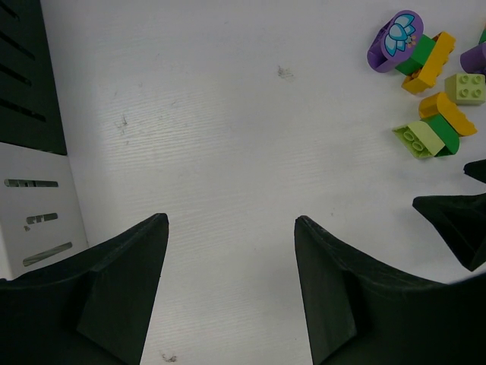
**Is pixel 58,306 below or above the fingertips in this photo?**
Below.

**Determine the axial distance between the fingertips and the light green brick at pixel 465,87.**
About 23 centimeters.

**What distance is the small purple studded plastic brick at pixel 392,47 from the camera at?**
About 33 centimeters.

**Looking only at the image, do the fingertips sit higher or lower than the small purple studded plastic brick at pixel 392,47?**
Lower.

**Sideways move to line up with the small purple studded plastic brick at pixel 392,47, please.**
Right 17 centimeters.

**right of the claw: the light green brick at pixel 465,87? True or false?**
True.

